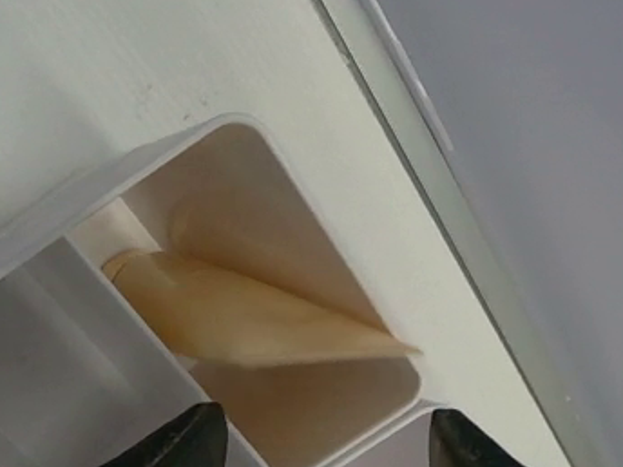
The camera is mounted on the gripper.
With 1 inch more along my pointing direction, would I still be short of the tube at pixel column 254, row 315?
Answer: Yep
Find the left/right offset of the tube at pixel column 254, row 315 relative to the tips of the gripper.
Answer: It comes to 0.9 inches left.
